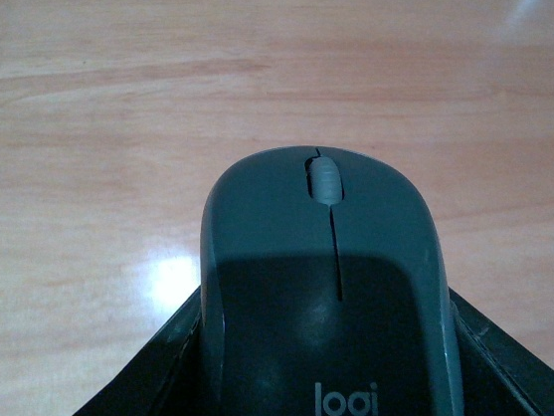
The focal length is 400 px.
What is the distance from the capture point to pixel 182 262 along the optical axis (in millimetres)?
147

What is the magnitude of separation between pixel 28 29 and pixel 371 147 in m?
0.180

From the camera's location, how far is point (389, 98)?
20.8 cm

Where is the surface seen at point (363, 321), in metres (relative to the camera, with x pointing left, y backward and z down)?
(-0.016, -0.074, 0.021)

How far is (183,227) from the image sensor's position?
0.506ft

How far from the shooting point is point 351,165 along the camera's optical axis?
9.8 centimetres

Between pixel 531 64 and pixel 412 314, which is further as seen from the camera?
pixel 531 64

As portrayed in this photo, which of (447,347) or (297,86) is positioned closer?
(447,347)

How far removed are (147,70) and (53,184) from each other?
7.4 cm

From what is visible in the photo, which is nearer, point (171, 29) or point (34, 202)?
point (34, 202)

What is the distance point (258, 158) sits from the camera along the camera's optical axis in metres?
0.103

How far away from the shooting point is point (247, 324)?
2.95 inches

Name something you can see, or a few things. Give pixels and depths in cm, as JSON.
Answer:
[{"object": "mouse", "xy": [321, 251], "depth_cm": 8.1}]

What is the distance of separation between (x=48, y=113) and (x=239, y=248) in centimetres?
13.8

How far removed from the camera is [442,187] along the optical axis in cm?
18.1

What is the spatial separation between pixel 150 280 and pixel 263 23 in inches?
6.28

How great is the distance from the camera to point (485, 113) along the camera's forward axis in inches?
8.35

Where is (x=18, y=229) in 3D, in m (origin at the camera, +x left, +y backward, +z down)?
(0.094, -0.146, 0.008)
